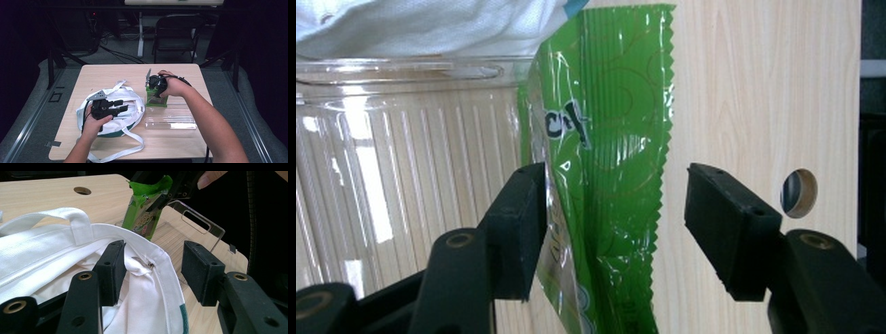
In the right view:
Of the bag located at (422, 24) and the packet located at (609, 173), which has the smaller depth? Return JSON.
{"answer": "packet"}
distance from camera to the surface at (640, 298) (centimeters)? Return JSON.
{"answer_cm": 6.4}
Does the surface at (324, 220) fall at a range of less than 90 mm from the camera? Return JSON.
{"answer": false}
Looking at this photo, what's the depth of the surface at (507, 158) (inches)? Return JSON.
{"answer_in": 8.1}
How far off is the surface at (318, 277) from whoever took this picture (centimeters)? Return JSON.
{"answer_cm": 18.0}
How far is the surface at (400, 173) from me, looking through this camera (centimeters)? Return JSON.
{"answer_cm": 18.7}
